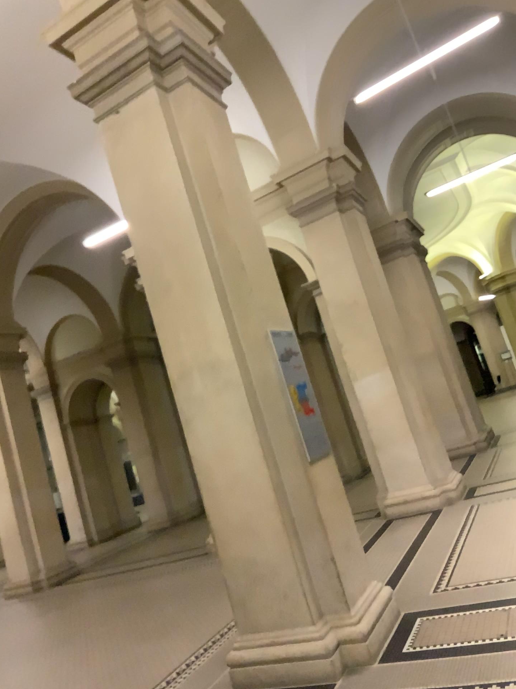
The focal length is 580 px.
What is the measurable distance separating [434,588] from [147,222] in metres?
3.28

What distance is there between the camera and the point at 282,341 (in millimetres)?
3922

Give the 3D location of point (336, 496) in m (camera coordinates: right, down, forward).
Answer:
(0.52, 1.00, 3.84)

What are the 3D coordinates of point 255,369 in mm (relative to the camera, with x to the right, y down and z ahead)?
(-15, 159, 3744)

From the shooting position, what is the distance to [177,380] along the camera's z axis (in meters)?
3.89

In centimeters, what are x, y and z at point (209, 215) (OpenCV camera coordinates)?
(-33, -87, 390)

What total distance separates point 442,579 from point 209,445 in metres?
2.06

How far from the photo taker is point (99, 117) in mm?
4197

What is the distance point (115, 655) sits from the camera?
4.58m

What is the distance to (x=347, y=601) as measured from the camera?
3.59 metres

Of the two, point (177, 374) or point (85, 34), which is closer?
point (177, 374)

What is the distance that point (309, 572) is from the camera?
3549 mm

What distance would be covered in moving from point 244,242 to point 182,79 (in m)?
1.22

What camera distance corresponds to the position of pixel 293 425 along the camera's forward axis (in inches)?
147

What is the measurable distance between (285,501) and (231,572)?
58cm

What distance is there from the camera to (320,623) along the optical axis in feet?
11.4

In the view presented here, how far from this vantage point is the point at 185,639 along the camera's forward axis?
4.63 meters

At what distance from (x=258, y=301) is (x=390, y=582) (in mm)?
2458

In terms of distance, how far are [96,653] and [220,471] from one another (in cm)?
215
